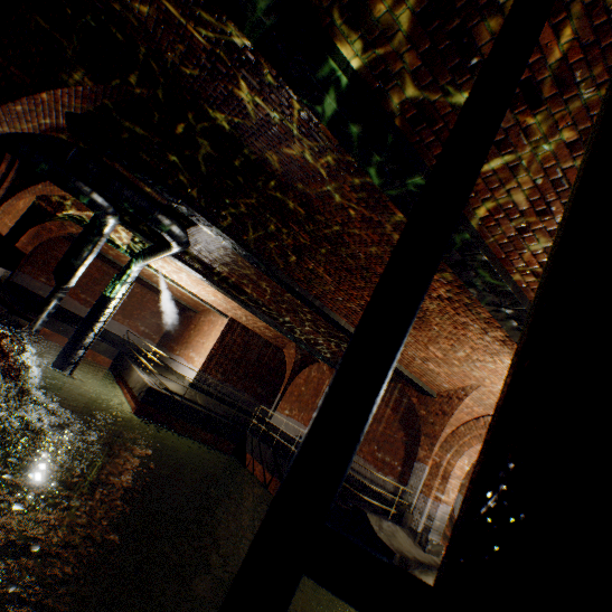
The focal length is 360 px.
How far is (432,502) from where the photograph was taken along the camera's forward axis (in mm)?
11369

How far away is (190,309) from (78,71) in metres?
18.1

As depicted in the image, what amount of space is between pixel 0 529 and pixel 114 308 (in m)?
8.15

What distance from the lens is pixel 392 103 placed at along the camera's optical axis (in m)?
3.22

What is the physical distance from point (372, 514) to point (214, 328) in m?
12.0

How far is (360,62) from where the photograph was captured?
3.01 m

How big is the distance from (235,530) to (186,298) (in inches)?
500

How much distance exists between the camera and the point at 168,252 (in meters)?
10.4

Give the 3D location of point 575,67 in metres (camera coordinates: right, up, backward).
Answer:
(1.90, 1.68, -2.60)

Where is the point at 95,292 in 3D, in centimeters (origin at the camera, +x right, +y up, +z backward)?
(-1405, 88, -2344)

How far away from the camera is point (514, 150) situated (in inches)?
128

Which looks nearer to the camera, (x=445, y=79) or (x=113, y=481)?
(x=445, y=79)

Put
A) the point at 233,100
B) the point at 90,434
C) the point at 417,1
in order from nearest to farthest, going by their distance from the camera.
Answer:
1. the point at 417,1
2. the point at 233,100
3. the point at 90,434

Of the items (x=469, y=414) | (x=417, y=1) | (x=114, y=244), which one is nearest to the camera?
(x=417, y=1)

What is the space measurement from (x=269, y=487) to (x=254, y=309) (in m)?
6.79

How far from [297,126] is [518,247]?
9.57ft

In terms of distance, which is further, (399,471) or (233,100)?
(399,471)

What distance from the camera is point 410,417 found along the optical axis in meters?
13.5

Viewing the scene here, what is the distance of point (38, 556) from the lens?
10.0m

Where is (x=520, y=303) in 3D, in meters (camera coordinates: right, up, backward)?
(2.80, 0.03, -4.77)

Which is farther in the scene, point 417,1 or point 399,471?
point 399,471

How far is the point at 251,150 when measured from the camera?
17.6 ft

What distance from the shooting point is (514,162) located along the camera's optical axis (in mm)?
3344
